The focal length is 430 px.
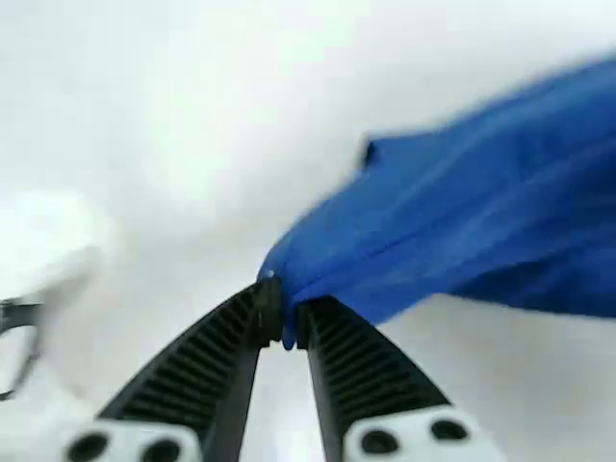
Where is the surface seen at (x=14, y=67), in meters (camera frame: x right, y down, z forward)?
(-0.227, -0.126, 0.336)

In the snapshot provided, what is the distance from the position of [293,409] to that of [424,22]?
0.803ft

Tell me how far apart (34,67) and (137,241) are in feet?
0.55

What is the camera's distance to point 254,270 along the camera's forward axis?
0.27 m

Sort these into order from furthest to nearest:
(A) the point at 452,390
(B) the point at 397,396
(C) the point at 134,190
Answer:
(C) the point at 134,190 > (A) the point at 452,390 > (B) the point at 397,396

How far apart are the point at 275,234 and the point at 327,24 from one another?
14.0cm

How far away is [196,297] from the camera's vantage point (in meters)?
0.27

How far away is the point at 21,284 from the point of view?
289mm

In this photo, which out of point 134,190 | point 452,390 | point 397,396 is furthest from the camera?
point 134,190

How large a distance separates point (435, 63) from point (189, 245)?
0.621ft

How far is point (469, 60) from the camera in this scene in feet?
0.84

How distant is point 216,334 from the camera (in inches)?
4.14

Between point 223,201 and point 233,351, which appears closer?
point 233,351

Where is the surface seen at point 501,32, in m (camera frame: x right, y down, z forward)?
(0.114, -0.116, 0.256)

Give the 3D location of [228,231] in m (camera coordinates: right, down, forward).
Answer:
(-0.050, 0.001, 0.275)

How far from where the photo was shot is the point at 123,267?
287 mm

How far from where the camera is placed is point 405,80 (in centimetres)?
26.4

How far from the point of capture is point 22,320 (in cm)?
27.8

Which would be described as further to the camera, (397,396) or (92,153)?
(92,153)

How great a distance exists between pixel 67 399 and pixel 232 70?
0.24 metres

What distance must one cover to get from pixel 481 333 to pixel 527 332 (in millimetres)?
23

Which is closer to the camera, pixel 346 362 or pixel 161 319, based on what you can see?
pixel 346 362

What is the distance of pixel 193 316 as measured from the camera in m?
0.27
